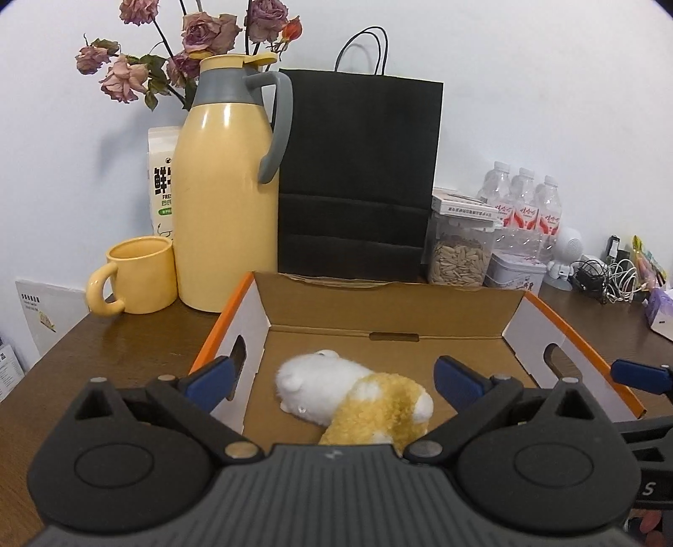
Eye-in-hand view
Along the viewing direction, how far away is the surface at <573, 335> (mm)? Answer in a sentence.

The surface at <573, 335> lies at roughly 243 millimetres from the camera.

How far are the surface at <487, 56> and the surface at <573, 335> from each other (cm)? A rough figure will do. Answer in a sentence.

The real-world distance between the surface at <487, 56> and the surface at <573, 335> is approximately 53 centimetres.

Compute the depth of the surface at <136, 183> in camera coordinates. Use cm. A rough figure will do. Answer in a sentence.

From where the picture was taken, the surface at <136, 183> is about 56 centimetres away.

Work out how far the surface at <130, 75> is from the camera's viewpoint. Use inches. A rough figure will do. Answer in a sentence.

The range from the camera to the surface at <130, 75> is 11 inches.

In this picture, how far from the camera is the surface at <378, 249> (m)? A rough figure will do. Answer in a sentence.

From the viewpoint of this photo, the surface at <378, 249> is 0.49 metres away.

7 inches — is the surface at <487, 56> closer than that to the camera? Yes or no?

no

